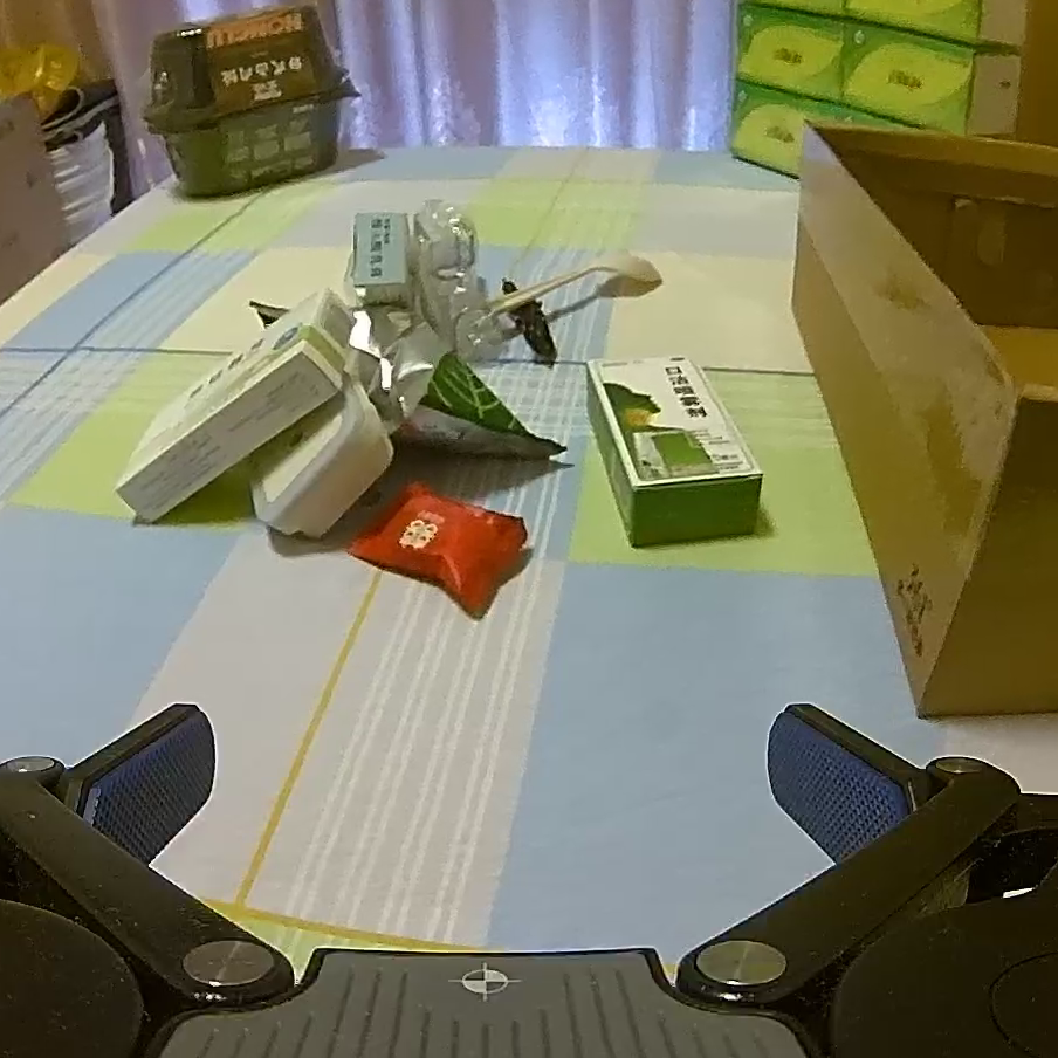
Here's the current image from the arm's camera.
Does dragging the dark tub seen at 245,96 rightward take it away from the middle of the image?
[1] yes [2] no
2
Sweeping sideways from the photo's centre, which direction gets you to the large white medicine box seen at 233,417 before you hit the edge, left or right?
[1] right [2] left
2
